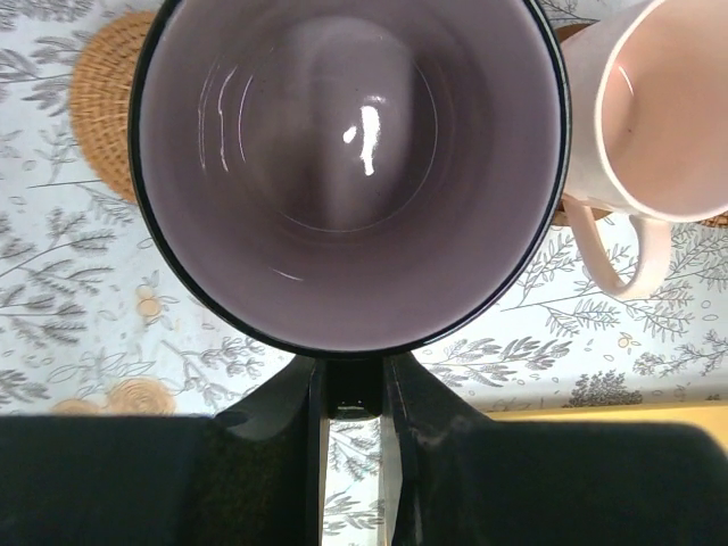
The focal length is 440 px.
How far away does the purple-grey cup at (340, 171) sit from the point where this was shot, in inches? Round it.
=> approx. 5 in
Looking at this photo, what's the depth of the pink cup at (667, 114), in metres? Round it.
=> approx. 0.22 m
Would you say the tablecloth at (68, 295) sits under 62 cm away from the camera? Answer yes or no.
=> yes
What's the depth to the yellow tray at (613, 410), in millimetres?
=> approx. 307 mm
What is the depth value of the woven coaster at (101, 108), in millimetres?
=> approx. 225 mm
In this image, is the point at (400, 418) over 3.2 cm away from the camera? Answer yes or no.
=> yes
